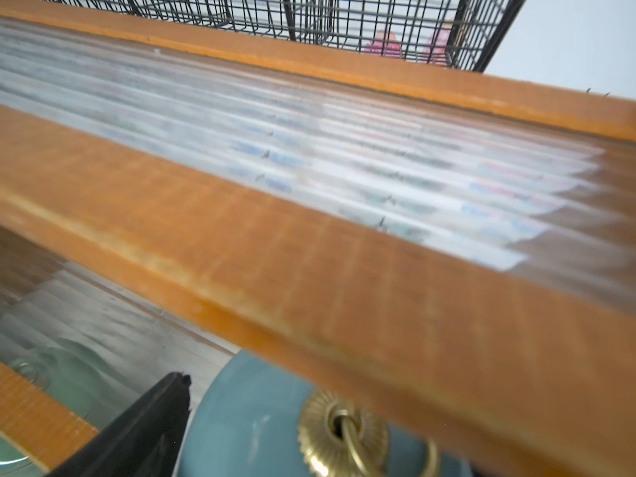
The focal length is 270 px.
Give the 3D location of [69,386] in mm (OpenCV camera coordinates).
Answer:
(-174, 96, 180)

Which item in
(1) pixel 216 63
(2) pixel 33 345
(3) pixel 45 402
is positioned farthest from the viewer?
(2) pixel 33 345

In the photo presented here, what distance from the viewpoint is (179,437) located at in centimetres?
8.7

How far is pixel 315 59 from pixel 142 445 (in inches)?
4.95

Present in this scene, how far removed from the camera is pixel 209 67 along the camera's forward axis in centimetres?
10.1

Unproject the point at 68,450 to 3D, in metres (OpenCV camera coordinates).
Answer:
(-0.117, 0.092, 0.121)

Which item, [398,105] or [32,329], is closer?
[398,105]

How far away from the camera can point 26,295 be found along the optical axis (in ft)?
1.07

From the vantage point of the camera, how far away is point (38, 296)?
1.083 feet

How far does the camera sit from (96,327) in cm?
31.2

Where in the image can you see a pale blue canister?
[255, 412]

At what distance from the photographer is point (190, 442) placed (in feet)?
0.22

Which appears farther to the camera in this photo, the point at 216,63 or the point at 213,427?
the point at 216,63

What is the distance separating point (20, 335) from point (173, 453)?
0.37 meters

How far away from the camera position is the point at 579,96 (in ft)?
0.28

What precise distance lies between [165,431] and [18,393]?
4.83 inches

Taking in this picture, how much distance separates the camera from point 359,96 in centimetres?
9.1

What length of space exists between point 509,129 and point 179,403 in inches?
5.26
